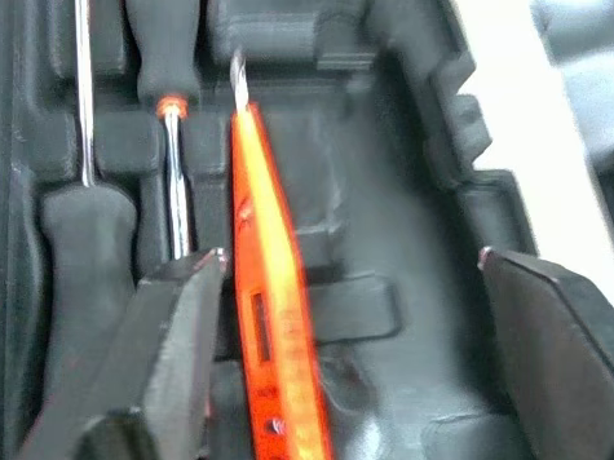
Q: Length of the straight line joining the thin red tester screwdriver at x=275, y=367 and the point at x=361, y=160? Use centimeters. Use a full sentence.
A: Measured in 3D, the distance from the thin red tester screwdriver at x=275, y=367 to the point at x=361, y=160 is 7.7 centimetres.
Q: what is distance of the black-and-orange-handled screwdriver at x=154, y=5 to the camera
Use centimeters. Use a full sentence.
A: Looking through the camera, the black-and-orange-handled screwdriver at x=154, y=5 is about 15.4 centimetres away.
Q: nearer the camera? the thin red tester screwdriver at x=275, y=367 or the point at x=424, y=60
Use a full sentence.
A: Looking at the thin red tester screwdriver at x=275, y=367 and the point at x=424, y=60, what sits nearer the lens is the thin red tester screwdriver at x=275, y=367.
